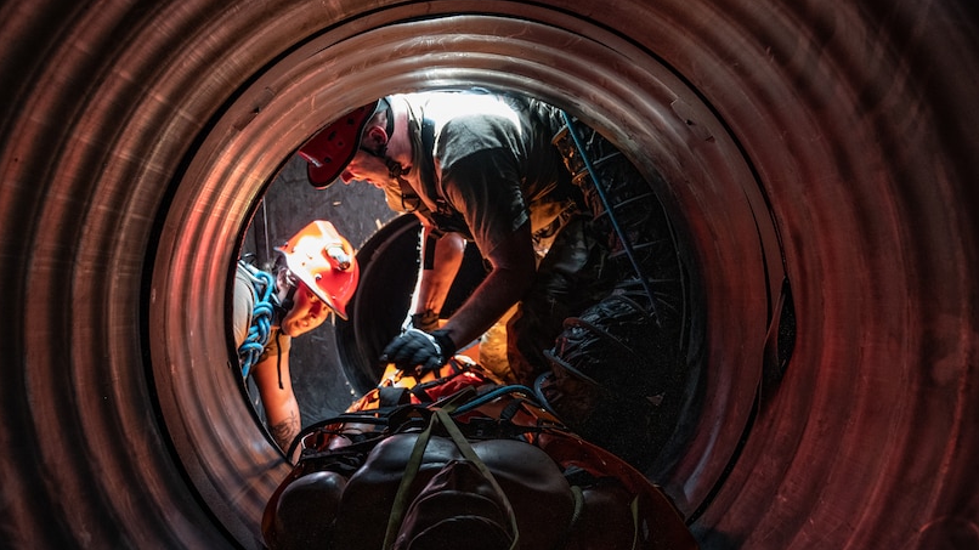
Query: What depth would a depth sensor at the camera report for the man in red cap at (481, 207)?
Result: 2.02 m
